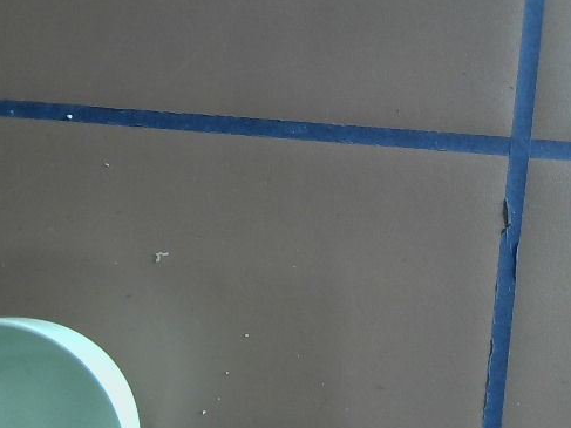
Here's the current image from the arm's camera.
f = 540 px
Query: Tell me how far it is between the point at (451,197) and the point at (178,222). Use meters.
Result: Around 0.153 m, point to point.
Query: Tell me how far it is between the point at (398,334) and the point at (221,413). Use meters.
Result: Around 0.111 m, point to point.
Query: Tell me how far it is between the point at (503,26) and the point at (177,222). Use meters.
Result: Around 0.208 m, point to point.
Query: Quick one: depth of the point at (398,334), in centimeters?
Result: 29.9 cm, roughly.
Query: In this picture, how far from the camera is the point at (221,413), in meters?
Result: Maybe 0.315 m.
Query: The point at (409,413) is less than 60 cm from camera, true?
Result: Yes.
